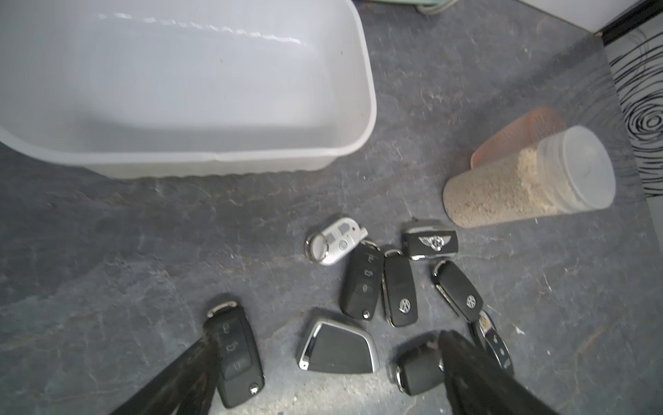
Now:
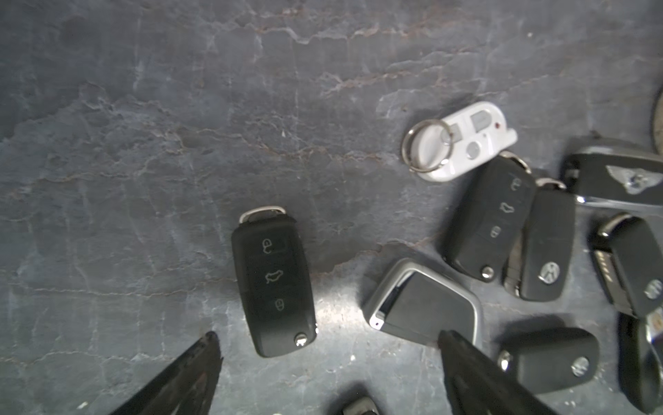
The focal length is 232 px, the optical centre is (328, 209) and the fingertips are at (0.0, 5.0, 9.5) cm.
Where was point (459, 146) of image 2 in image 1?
[333, 245]
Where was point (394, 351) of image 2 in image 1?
[324, 385]
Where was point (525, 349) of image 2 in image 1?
[407, 361]
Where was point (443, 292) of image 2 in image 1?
[343, 333]
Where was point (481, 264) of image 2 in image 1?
[361, 309]
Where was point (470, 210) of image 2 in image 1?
[349, 278]
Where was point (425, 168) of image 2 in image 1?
[318, 260]
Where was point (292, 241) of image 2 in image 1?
[242, 321]
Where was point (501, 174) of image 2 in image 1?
[361, 254]
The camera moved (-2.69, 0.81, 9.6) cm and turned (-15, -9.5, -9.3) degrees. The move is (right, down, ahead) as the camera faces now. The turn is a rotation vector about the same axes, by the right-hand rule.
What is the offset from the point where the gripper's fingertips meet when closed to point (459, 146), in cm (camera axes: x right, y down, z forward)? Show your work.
Same point in image 1: (333, 245)
Lens distortion: small
Without the rotation = (333, 245) rotated by (15, 9.5, 9.3) degrees = (371, 188)
Shift in x = 371 - 459 = -88 px
Pixels from centre = 371 - 328 = 43 px
Depth = (focal length * move right - pixels from centre * move ahead) / shift = (232 * (-2.69) - 43 * 9.6) / (-88) = (-624.08 - 412.8) / (-88) = -1036.88 / (-88) = 11.8 cm
Right of the camera ≈ 6.7 cm
Down from the camera ≈ -3.0 cm
From the fingertips = (right, down, depth) - fingertips = (6.7, -3.0, 11.8) - (0.0, 5.0, 9.5) = (6.7, -8.0, 2.3) cm
If I closed now, would that point be between the fingertips? no
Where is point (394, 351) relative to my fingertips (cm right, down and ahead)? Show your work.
Same point in image 1: (324, 385)
Lens distortion: small
Without the rotation = (324, 385) rotated by (15, 9.5, 9.3) degrees = (340, 304)
Shift in x = 340 - 394 = -54 px
Pixels from centre = 340 - 328 = 12 px
Depth = (focal length * move right - pixels from centre * move ahead) / shift = (232 * (-2.69) - 12 * 9.6) / (-54) = (-624.08 - 115.2) / (-54) = -739.28 / (-54) = 13.7 cm
Right of the camera ≈ 3.9 cm
Down from the camera ≈ 7.9 cm
From the fingertips = (right, down, depth) - fingertips = (3.9, 7.9, 13.7) - (0.0, 5.0, 9.5) = (3.9, 2.9, 4.2) cm
If I closed now, would that point be between the fingertips? no
